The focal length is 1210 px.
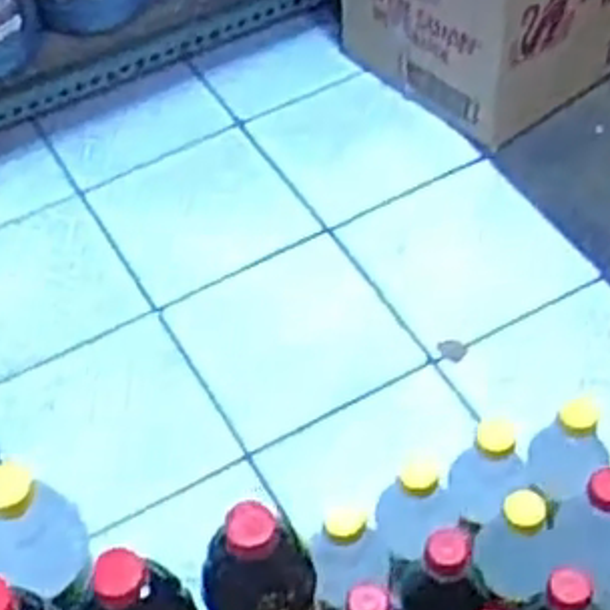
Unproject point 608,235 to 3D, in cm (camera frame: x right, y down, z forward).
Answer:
(30.3, -7.0, 121.7)

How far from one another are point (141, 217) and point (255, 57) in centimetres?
24.2

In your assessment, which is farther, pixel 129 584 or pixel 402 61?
pixel 402 61

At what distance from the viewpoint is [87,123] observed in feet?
4.482

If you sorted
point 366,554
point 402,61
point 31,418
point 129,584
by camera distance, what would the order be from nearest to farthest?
1. point 129,584
2. point 366,554
3. point 31,418
4. point 402,61

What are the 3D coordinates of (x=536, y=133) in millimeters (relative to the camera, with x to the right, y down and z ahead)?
(252, -187, 1320)

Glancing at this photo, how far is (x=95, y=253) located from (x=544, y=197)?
1.600 ft

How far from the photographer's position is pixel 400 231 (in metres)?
1.270

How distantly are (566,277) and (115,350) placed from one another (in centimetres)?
45.5

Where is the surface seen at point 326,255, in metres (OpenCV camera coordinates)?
(0.022, -0.051, 1.255)

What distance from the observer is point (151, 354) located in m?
1.219

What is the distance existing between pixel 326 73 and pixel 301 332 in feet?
1.184

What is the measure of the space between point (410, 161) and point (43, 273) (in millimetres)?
460

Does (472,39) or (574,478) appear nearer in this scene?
(574,478)

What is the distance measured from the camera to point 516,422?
112.3cm

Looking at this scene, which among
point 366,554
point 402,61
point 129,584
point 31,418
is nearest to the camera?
point 129,584

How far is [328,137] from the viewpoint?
4.714 ft

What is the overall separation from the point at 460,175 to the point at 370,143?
18.0 centimetres

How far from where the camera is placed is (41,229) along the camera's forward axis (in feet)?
4.346

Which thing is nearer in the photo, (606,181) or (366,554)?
(366,554)

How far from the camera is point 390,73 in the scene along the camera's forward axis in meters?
1.399

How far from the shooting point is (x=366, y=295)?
1227 mm

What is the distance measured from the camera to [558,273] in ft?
3.981
